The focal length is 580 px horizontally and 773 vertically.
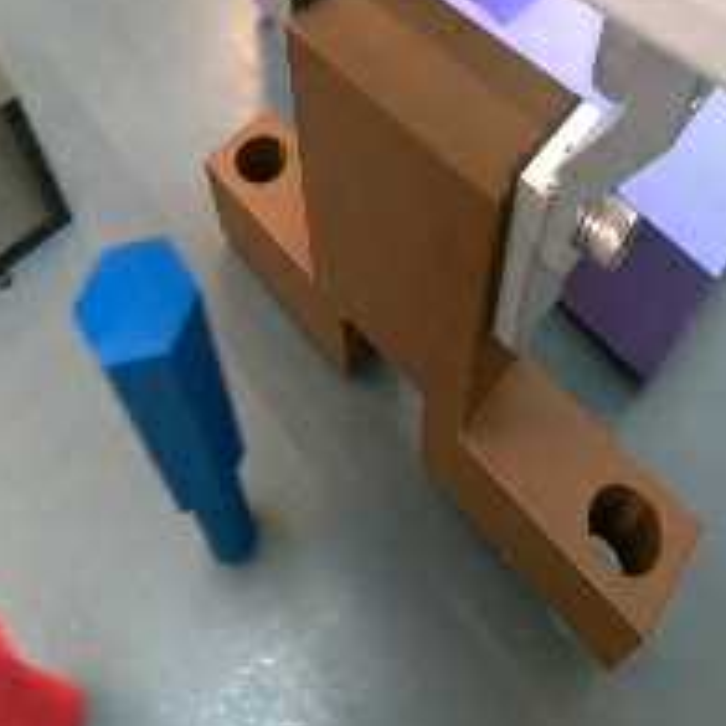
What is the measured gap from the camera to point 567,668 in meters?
0.175

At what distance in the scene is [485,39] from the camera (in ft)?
0.403

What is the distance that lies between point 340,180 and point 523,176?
0.053 metres

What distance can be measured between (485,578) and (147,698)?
0.343 feet

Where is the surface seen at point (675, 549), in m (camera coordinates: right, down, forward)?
(0.081, 0.036, 0.147)

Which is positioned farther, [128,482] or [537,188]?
[128,482]

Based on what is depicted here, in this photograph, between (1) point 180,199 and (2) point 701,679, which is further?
(1) point 180,199

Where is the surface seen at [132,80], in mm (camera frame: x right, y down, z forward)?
(-108, -100, 273)

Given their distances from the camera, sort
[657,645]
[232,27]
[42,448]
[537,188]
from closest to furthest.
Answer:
1. [537,188]
2. [657,645]
3. [42,448]
4. [232,27]

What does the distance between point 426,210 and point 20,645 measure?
155 mm

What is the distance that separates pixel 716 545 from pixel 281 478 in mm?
146

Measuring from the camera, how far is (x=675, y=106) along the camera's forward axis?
0.085 meters

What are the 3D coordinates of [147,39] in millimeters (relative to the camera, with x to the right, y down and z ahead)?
(-106, -120, 284)

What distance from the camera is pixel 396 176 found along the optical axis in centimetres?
12.4

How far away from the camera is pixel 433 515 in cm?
19.3

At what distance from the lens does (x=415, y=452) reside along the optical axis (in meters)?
0.202

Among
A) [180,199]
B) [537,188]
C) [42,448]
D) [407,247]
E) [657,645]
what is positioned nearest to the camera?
[537,188]

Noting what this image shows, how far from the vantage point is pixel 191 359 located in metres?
0.110

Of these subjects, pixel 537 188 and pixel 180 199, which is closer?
pixel 537 188

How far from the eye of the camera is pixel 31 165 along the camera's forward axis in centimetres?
21.5

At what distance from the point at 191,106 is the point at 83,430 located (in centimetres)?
12.4

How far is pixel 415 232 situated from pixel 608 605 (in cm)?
8.5

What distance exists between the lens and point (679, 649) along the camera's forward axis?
177mm
